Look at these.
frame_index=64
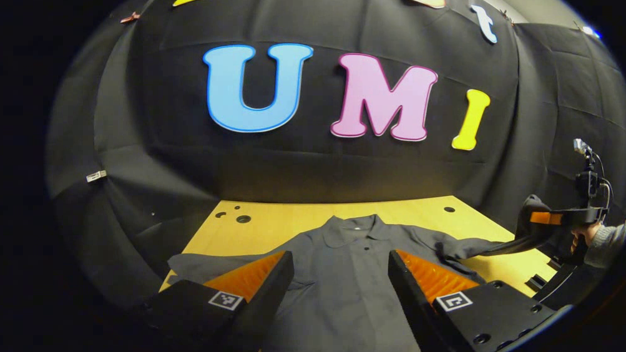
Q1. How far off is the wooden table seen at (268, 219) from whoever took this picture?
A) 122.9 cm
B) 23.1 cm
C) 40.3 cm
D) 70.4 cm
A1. D

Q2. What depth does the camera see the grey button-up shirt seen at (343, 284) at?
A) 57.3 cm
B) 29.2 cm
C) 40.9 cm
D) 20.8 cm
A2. C

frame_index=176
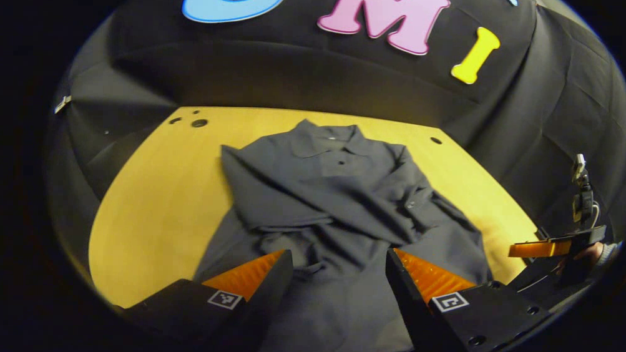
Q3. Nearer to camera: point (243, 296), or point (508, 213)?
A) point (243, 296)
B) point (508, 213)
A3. A

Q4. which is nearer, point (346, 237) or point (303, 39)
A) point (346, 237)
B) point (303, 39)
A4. A

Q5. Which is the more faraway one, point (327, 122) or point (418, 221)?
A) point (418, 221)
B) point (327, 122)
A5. B

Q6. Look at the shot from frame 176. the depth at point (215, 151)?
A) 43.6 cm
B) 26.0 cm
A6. A

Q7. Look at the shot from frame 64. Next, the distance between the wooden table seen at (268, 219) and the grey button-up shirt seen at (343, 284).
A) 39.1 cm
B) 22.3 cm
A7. A

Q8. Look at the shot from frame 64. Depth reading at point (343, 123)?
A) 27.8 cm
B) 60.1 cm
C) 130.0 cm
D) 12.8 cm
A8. B

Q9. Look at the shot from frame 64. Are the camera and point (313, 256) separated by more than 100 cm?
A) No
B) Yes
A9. A

